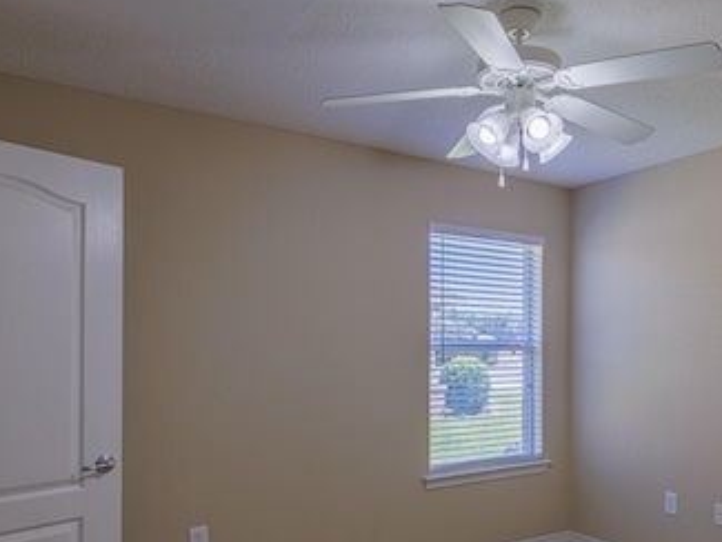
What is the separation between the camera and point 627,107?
9.40 feet

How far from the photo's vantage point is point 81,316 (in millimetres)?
2623

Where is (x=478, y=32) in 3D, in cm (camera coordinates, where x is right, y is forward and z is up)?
(32, 175, 61)

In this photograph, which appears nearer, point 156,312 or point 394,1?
point 394,1

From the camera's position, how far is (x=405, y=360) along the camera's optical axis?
370 cm

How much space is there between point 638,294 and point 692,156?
842mm

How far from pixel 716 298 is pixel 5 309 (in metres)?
3.20

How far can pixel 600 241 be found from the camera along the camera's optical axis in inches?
161

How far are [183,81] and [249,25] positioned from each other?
63 cm

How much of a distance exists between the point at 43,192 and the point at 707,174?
3.11m

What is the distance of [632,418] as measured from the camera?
3.73 m

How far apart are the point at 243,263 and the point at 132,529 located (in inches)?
50.9

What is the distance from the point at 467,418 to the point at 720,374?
148 cm

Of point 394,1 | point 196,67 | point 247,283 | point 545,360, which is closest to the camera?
point 394,1

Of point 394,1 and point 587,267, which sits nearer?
point 394,1

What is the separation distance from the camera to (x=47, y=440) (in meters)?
2.50

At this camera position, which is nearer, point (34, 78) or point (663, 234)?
point (34, 78)

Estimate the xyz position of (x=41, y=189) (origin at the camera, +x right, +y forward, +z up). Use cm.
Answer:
(-109, 260, 26)

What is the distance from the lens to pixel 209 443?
3177mm

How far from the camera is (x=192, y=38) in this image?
2574mm

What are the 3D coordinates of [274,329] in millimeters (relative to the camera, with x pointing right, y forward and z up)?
(-405, 3375, -307)

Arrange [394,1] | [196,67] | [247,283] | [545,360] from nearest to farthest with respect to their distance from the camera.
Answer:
[394,1], [196,67], [247,283], [545,360]

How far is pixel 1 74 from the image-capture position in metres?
3.01
